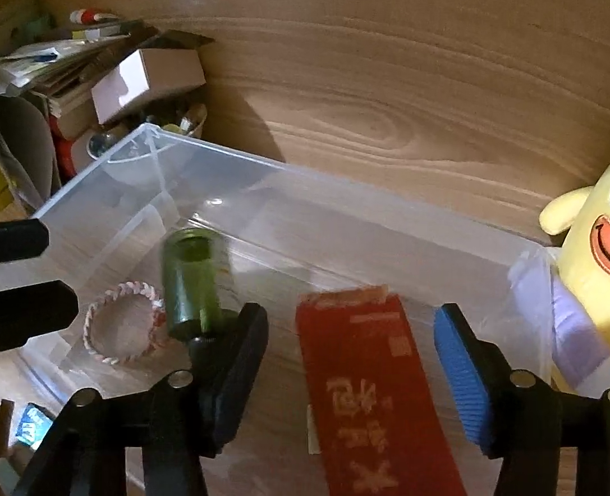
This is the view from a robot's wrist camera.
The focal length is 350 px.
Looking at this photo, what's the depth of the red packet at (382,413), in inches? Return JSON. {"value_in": 5.4}
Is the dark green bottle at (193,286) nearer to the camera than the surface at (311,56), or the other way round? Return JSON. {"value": "dark green bottle at (193,286)"}
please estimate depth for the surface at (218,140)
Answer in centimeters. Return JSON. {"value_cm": 31.3}
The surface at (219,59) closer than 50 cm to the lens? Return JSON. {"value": true}
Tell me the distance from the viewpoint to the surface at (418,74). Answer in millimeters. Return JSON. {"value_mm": 202}
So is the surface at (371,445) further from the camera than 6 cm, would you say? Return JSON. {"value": true}
